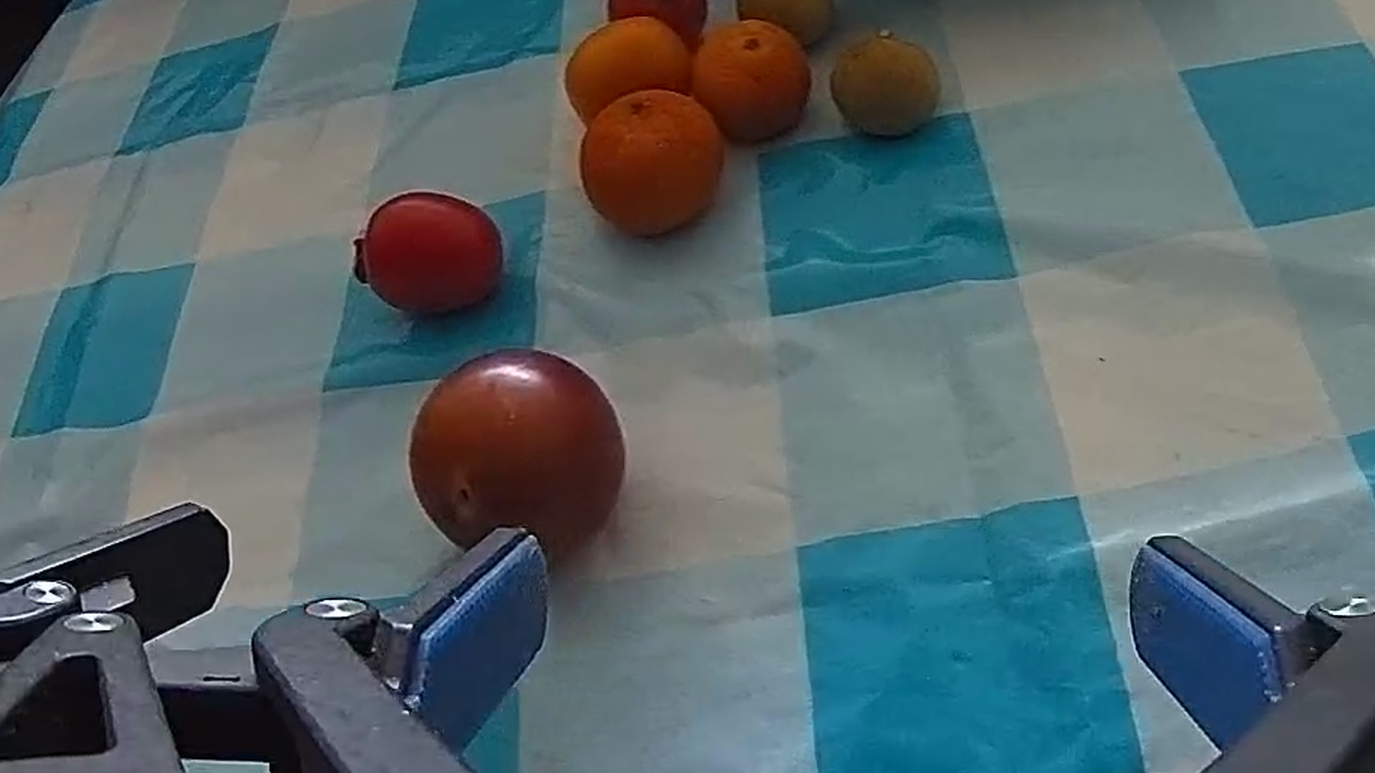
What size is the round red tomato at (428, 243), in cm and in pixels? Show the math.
True span ~ 2.9 cm
Edge pixels: (428, 191), (428, 315)
Apparent span = 315 - 191 = 124 px
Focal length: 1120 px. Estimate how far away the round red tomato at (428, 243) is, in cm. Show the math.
Distance = focal length * true span / apparent span = 1120 * 2.9 / 124 = 26.2 cm
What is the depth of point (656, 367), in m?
0.242
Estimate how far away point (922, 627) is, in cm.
19.5
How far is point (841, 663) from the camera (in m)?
0.192
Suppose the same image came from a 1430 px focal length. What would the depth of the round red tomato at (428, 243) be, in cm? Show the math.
Distance = focal length * true span / apparent span = 1430 * 2.9 / 124 = 33.4 cm
